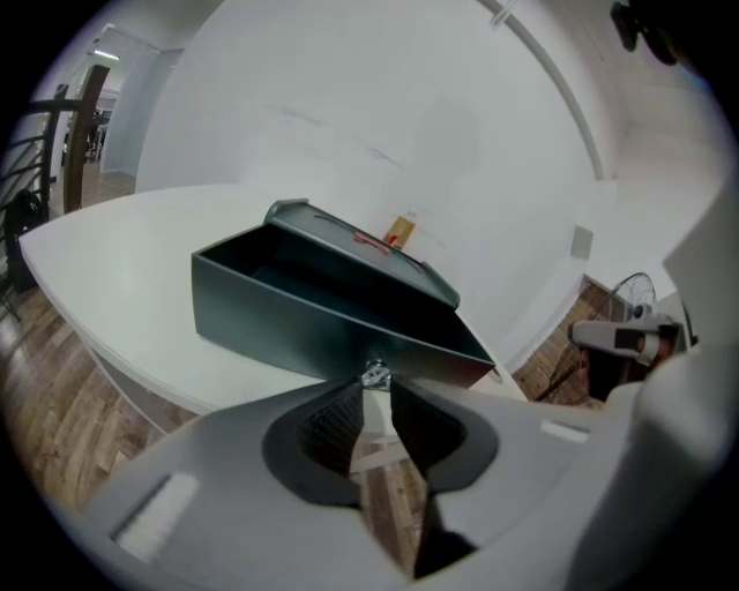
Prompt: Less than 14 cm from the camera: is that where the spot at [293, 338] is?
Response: yes

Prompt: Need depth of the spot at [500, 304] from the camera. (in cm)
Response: 92.2 cm

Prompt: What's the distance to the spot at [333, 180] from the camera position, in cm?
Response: 49.3 cm

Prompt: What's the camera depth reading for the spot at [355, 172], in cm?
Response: 49.0 cm

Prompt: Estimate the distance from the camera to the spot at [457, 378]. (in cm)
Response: 14.2 cm

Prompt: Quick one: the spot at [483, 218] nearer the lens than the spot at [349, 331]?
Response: no

